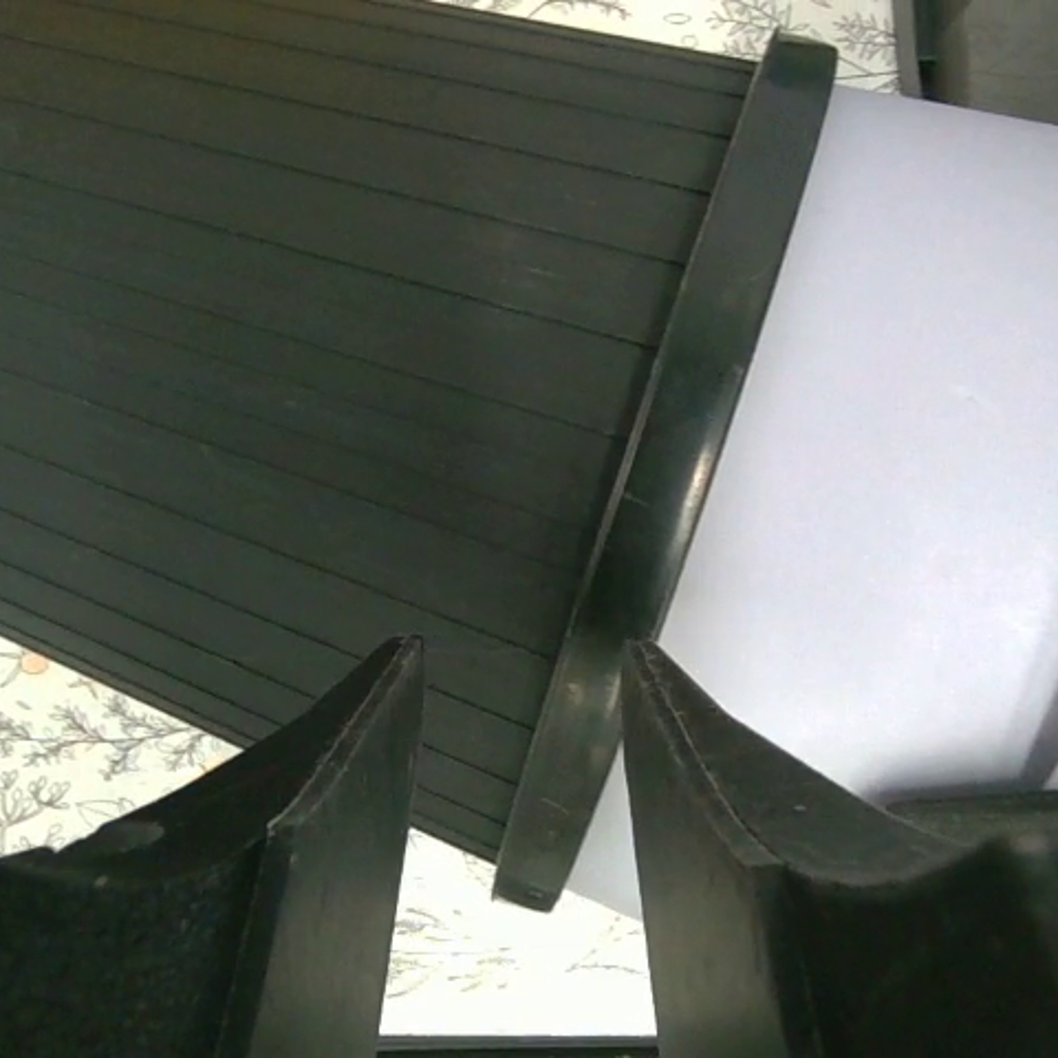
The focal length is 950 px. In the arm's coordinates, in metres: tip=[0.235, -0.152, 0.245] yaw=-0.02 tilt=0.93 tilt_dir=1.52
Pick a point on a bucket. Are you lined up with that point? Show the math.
Bucket: pixel (970, 512)
Going straight down, the gripper lands at: (518, 644)
Offset right in the image ≈ 0.074 m
Offset up in the image ≈ 0.023 m
Image right, in the arm's axes = (cos(yaw), sin(yaw)) = (cos(-0.02), sin(-0.02)) = (1.000, -0.020)
Image up, in the arm's axes = (-sin(yaw), cos(yaw)) = (0.020, 1.000)
Move = offset right · image right + offset up · image up = 0.074 · (1.000, -0.020) + 0.023 · (0.020, 1.000) = (0.074, 0.022) m
Goal = tip + move = (0.235, -0.152) + (0.074, 0.022) = (0.309, -0.130) m
Distance to move = √(0.074² + 0.022²) = 0.077 m
Lined up (within 0.02 m)? 0.077 ≥ 0.02, so no
